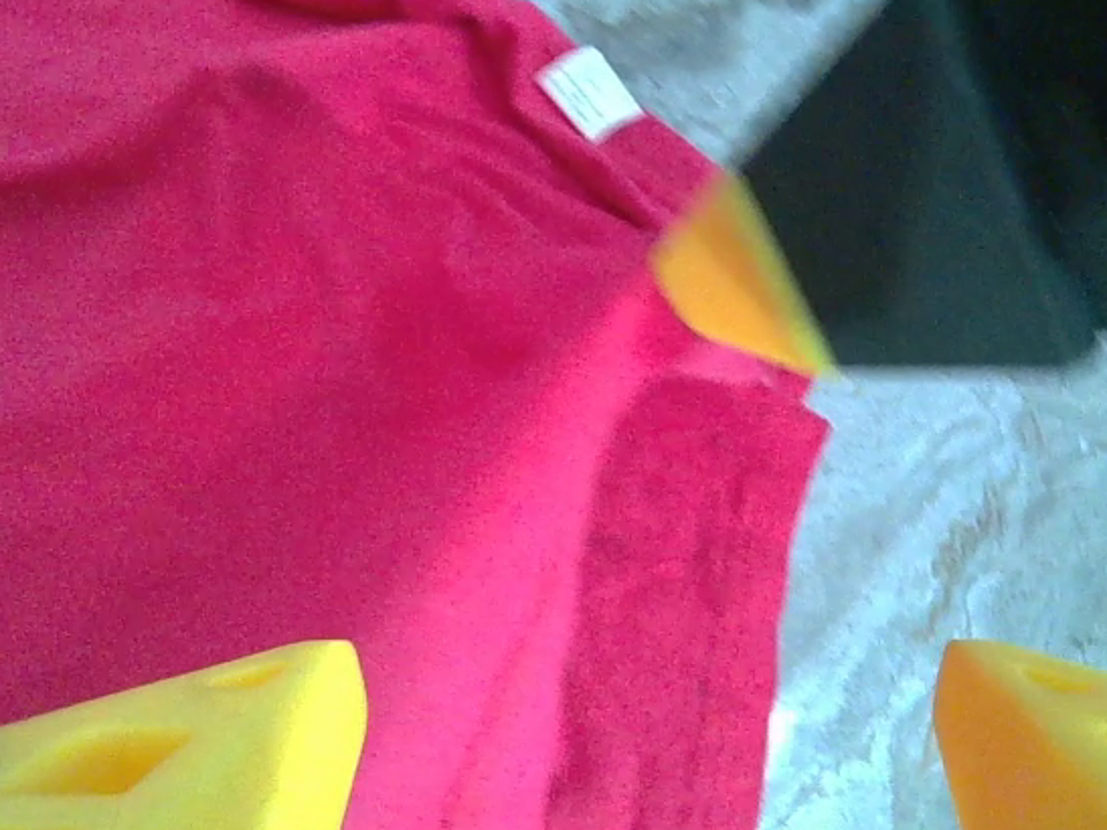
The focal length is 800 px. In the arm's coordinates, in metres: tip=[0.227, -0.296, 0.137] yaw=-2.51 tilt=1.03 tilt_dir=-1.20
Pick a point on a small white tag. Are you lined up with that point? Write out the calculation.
Small white tag: at (587, 94)
Where the gripper would land if it went straight down: (458, 766)
Error right in the picture: about 0.017 m
Error up in the picture: about 0.218 m
Picture right, in the arm's axes = (cos(yaw), sin(yaw)) = (cos(-2.51), sin(-2.51)) = (-0.807, -0.590)
Picture up, in the arm's axes = (-sin(yaw), cos(yaw)) = (0.590, -0.807)
Move = error right * picture right + error up * picture up = 0.017 * (-0.807, -0.590) + 0.218 * (0.590, -0.807) = (0.115, -0.186) m
Target = tip + move = (0.227, -0.296) + (0.115, -0.186) = (0.342, -0.482) m
Distance to move = sqrt(0.115^2 + (-0.186)^2) = 0.219 m
Lined up (within 0.02 m)? 0.219 >= 0.02, so no
